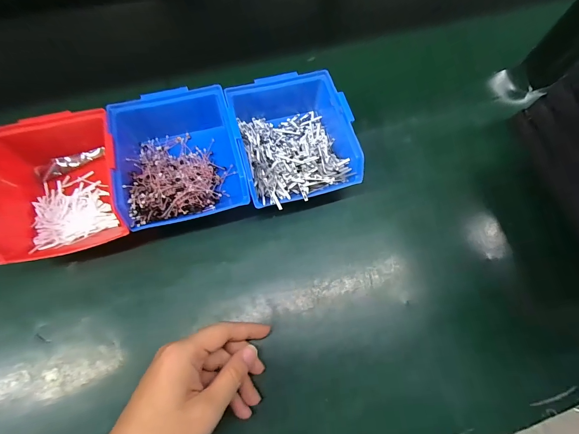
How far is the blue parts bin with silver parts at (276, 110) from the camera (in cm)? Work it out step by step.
Opposite edges: (280, 74), (313, 196)
Real size ≈ 14.6 cm
Size in pixels = √((313 - 280)² + (196 - 74)²) = 126 px
Focal length ≈ 310 px
Depth = focal length · real size / size in pixels = 310 · 14.6 / 126 = 35.9 cm
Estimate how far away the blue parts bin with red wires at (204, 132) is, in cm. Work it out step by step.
Opposite edges: (113, 190), (244, 164)
Real size ≈ 14.5 cm
Size in pixels = √((244 - 113)² + (190 - 164)²) = 134 px
Depth = focal length · real size / size in pixels = 310 · 14.5 / 134 = 33.5 cm
